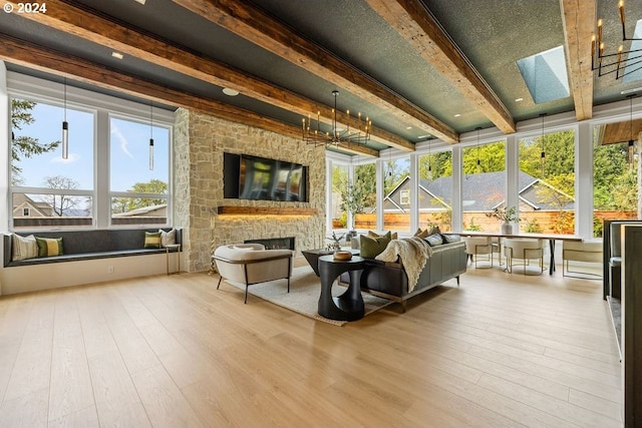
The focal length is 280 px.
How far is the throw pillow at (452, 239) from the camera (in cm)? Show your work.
Edges: (442, 238), (461, 238)
Real size ≈ 31.2 cm
Size in the image = 461 − 442 = 19 px
Depth = focal length × real size / size in the image = 280 × 31.2 / 19 = 459.8 cm
